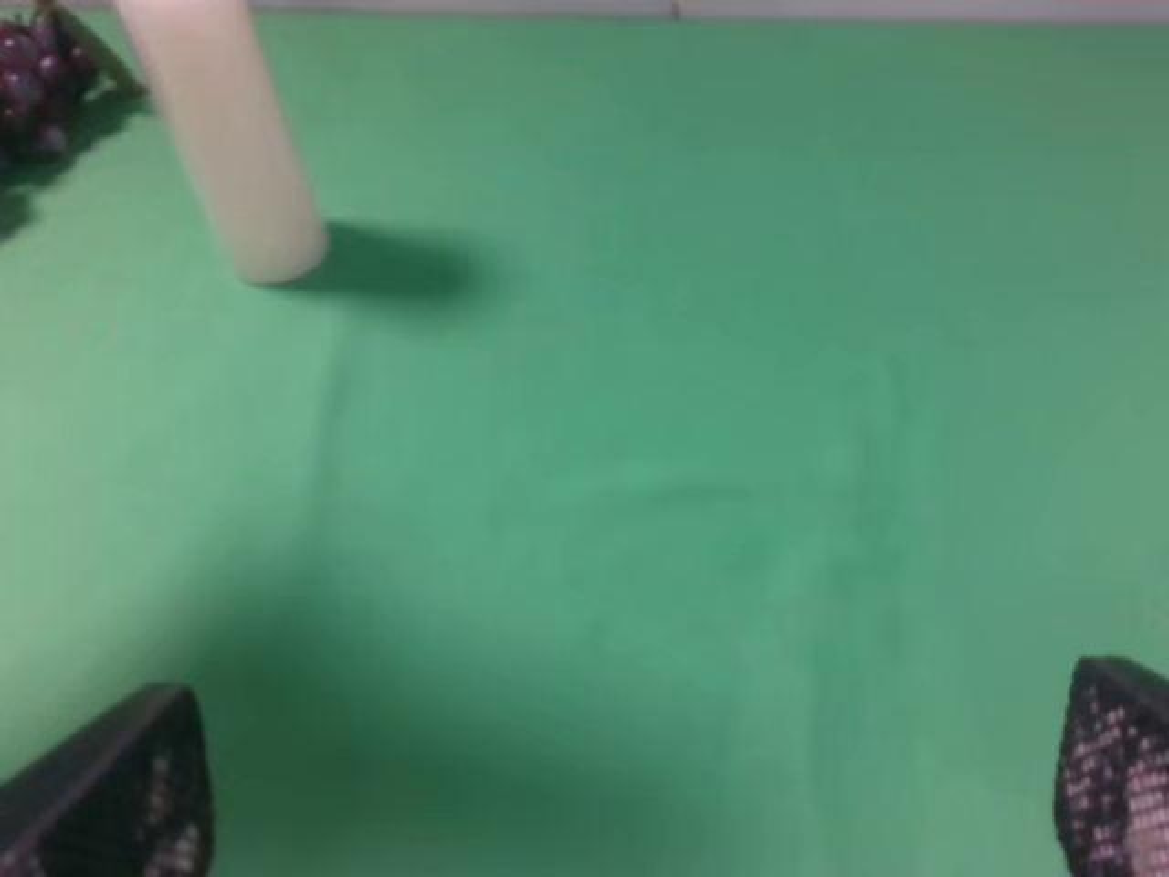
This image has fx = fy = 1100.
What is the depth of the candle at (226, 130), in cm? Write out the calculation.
True size ~ 4.7 cm
Endpoints: (180, 149), (280, 109)
Apparent size = sqrt((280 - 180)**2 + (149 - 109)**2) = 108 px
Distance = focal length * true size / apparent size = 1100 * 4.7 / 108 = 47.9 cm
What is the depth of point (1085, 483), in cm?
41.5
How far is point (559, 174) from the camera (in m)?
0.570
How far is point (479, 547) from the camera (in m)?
0.423
